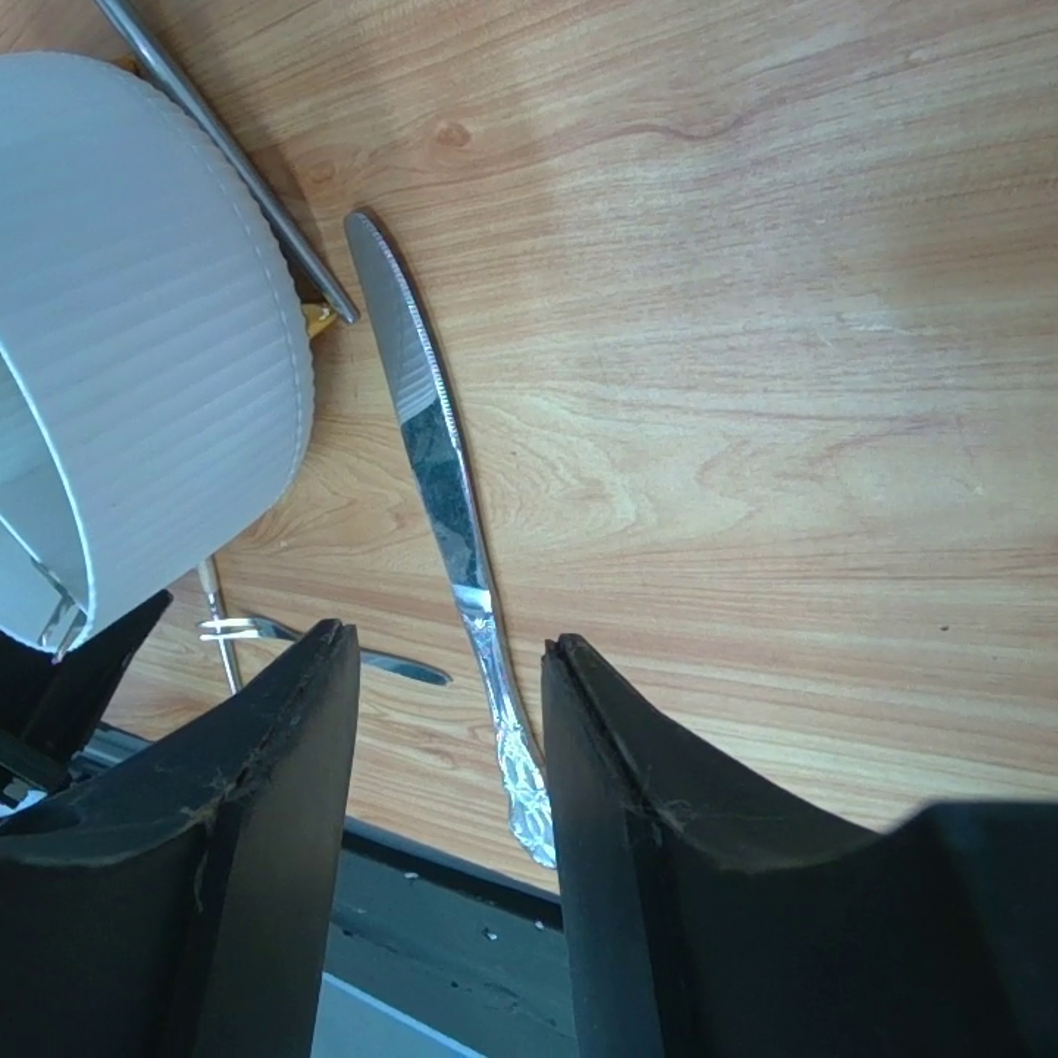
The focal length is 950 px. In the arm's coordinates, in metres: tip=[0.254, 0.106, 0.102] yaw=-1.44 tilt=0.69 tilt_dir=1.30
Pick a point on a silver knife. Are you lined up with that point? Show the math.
Silver knife: pixel (407, 347)
Going straight down, the gripper lands at: (705, 405)
Error right in the image ≈ -0.083 m
Error up in the image ≈ -0.007 m, ignoring height (the point only appears above the landing spot because of the viewpoint)
Image right, in the arm's axes = (cos(yaw), sin(yaw)) = (cos(-1.44), sin(-1.44)) = (0.130, -0.991)
Image up, in the arm's axes = (-sin(yaw), cos(yaw)) = (0.991, 0.130)
Move = error right * image right + error up * image up = -0.083 * (0.130, -0.991) + (-0.007) * (0.991, 0.130) = (-0.018, 0.081) m
Goal = tip + move = (0.254, 0.106) + (-0.018, 0.081) = (0.236, 0.187) m
Distance to move = sqrt((-0.018)^2 + 0.081^2) = 0.083 m
Lined up (within 0.02 m)? 0.083 >= 0.02, so no
